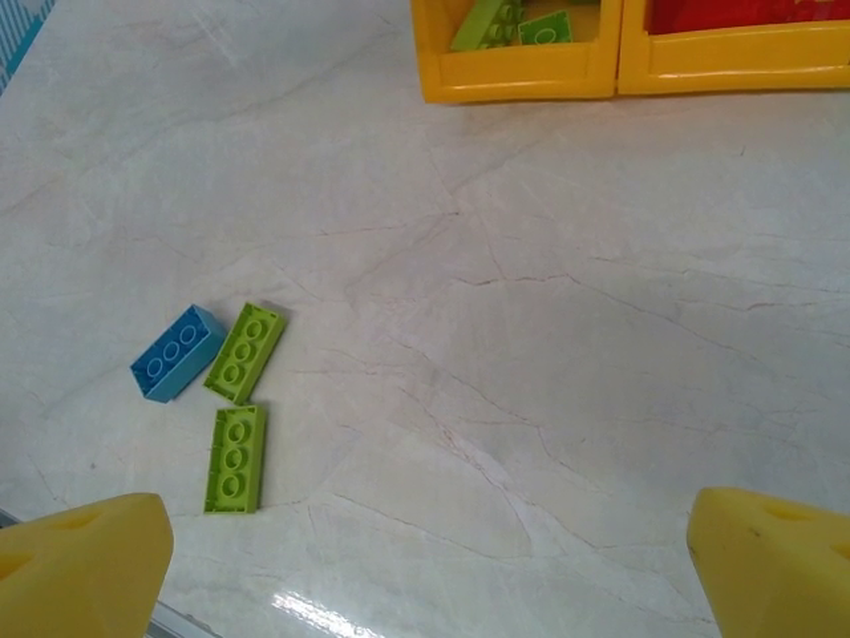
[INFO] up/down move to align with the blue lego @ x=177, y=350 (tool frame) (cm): down: 10
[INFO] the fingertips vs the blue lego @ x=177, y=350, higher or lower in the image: lower
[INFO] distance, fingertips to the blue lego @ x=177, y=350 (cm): 31
